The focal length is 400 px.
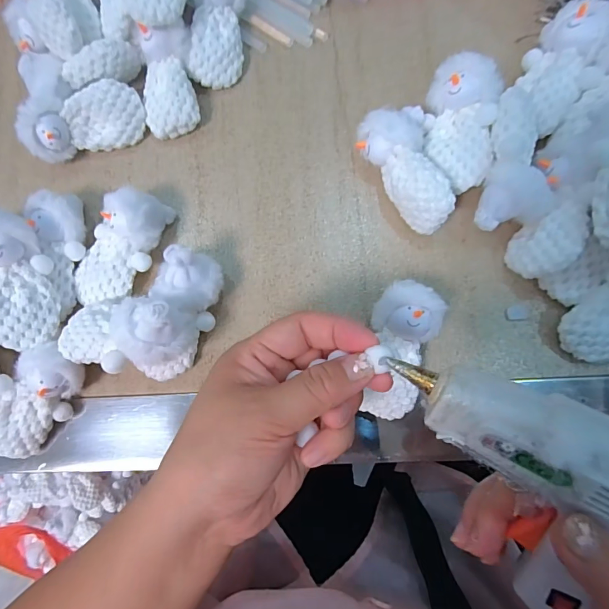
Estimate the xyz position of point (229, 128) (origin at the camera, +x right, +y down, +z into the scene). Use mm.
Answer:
(-58, -133, 300)

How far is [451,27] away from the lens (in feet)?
1.02

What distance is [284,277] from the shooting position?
0.913 feet

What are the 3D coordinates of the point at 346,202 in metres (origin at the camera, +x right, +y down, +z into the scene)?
(0.029, -0.072, 0.289)

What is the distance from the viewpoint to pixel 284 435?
16.3 cm

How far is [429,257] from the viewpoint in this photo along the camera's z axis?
28.2 cm

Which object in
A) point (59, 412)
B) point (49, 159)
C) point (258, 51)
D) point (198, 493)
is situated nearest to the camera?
point (198, 493)

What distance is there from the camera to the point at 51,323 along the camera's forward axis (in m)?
0.24

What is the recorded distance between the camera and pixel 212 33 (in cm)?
28.7

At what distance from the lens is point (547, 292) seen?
0.894 ft

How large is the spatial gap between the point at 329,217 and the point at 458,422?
173mm

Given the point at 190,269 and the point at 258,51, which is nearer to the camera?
the point at 190,269

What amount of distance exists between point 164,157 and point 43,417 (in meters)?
0.20

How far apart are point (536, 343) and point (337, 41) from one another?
0.26 meters

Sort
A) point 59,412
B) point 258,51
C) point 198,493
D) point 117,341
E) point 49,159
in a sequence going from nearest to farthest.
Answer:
point 198,493, point 117,341, point 59,412, point 49,159, point 258,51

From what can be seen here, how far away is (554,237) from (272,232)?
174mm

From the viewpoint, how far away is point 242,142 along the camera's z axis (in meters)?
0.30

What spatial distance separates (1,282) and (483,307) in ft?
1.02

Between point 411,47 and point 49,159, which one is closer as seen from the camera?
point 49,159

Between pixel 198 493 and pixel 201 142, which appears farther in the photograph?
pixel 201 142

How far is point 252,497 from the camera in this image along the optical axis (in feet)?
0.53

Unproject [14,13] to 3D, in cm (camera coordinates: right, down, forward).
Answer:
(-21.3, -21.3, 27.9)

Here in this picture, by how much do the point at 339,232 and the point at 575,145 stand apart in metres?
0.15
